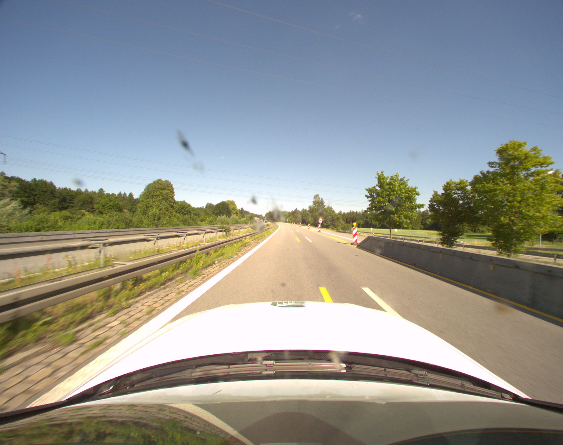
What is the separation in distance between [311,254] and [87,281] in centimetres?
781

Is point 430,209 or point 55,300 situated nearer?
point 55,300

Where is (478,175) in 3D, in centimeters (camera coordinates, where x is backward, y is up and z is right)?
(-1276, 270, 1171)

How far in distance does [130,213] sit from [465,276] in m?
29.6

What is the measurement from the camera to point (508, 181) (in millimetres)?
12921

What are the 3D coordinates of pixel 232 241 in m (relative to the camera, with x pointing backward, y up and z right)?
(-11.19, -1.03, -2.81)

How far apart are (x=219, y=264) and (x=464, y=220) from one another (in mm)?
17608

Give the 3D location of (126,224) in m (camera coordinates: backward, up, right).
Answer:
(-23.68, -0.38, -17.90)

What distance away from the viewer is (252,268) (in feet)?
22.4

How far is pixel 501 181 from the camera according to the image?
38.5 ft

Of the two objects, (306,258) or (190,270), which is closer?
(190,270)

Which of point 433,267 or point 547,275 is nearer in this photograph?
point 547,275

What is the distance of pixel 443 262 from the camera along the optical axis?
587cm

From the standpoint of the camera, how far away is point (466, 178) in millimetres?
16323

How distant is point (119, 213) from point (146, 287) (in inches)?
983

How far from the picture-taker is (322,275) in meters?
5.88

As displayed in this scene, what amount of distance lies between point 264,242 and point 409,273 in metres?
11.1

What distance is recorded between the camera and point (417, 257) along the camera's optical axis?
7.12m

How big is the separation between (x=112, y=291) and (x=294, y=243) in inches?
445

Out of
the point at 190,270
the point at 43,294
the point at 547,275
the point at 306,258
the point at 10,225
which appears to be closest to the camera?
the point at 43,294

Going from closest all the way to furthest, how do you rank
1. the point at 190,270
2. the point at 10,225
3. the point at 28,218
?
the point at 190,270 < the point at 10,225 < the point at 28,218

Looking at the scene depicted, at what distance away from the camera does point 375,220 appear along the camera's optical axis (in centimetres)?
2669

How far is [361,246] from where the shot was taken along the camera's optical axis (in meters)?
12.3
